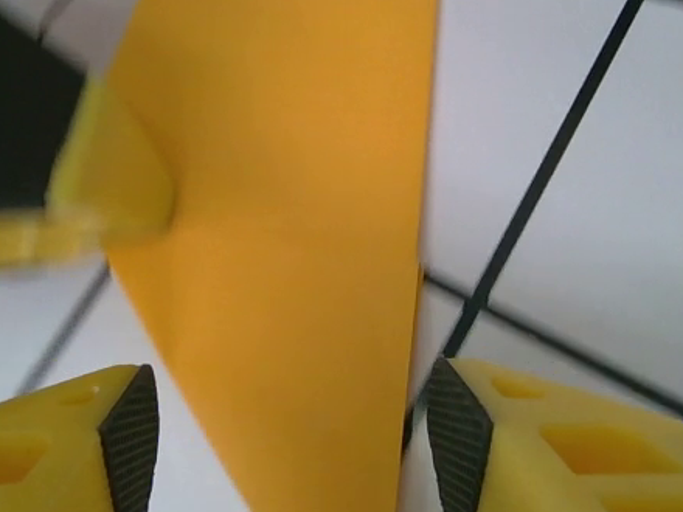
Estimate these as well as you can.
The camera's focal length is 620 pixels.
In the eye-in-hand camera, how far vertically is the paper seen at (275, 86) from the gripper's approach line?
Up 0.009 meters

Would moving the gripper 0.18 meters in its pointing direction leave it still before the paper seen at (275, 86)?
(a) Yes
(b) No
b

